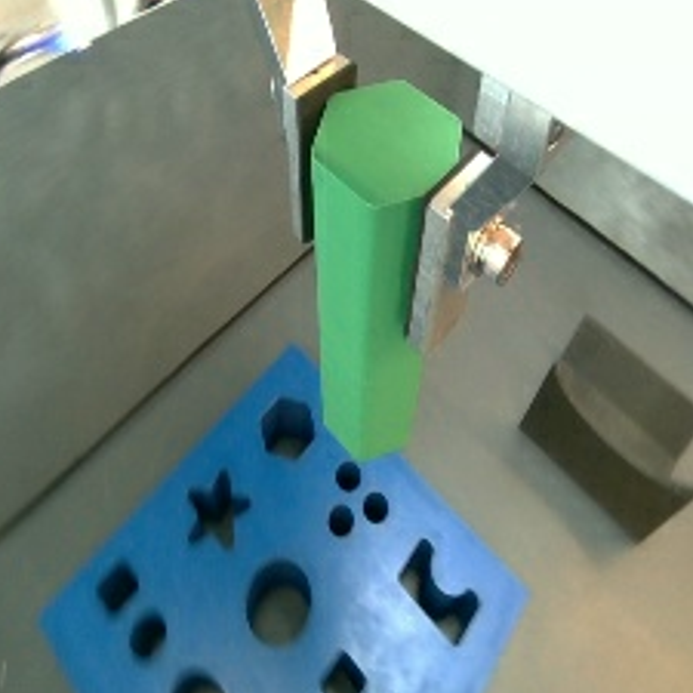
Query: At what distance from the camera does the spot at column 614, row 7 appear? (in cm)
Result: 6.4 cm
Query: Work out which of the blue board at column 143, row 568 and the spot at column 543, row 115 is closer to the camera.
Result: the spot at column 543, row 115
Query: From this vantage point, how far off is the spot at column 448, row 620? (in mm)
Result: 343 mm
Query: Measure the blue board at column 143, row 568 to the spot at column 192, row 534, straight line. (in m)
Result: 0.035 m
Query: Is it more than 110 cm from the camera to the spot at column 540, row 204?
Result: no
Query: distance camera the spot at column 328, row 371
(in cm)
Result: 17.6 cm
